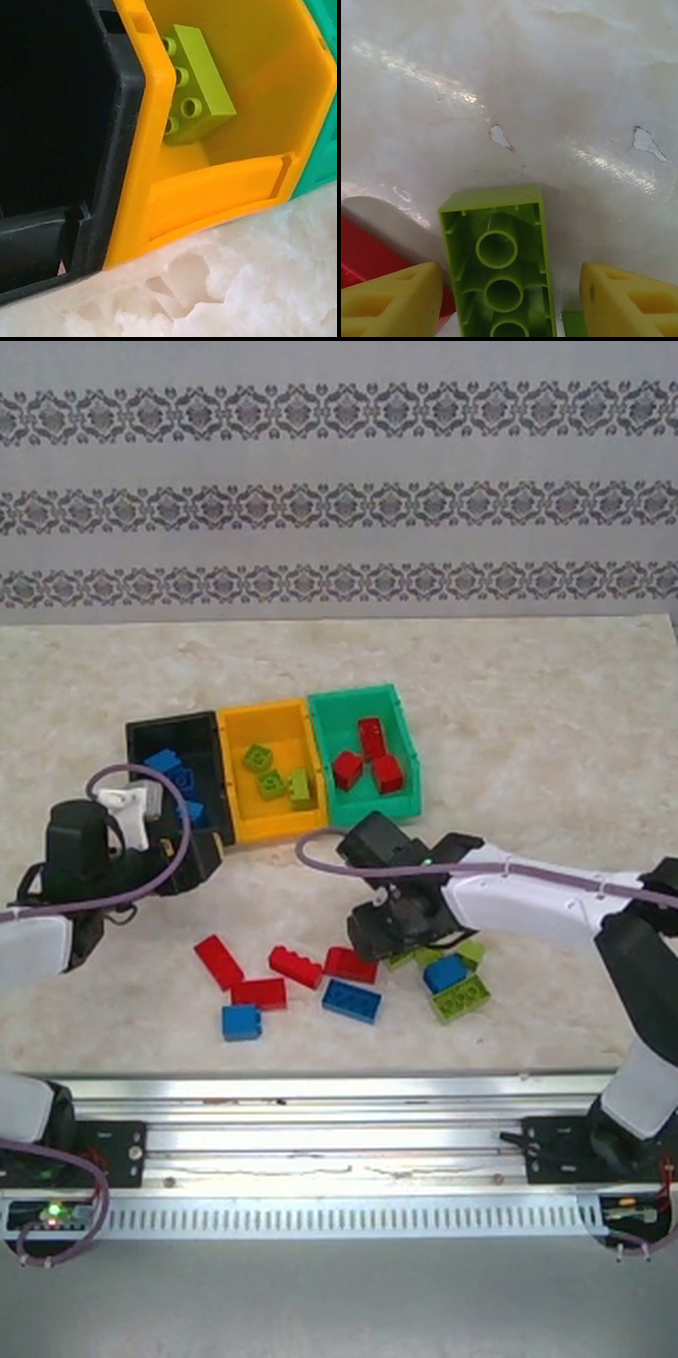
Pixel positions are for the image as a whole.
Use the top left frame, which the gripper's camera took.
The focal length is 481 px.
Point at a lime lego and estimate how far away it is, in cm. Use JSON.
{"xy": [195, 84], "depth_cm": 21.9}
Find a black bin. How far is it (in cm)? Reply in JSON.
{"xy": [29, 48], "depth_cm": 14.0}
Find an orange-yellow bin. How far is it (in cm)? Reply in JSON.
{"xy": [253, 23], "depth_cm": 22.1}
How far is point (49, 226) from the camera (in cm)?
12.9
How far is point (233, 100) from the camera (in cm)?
23.6
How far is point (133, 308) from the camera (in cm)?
19.4
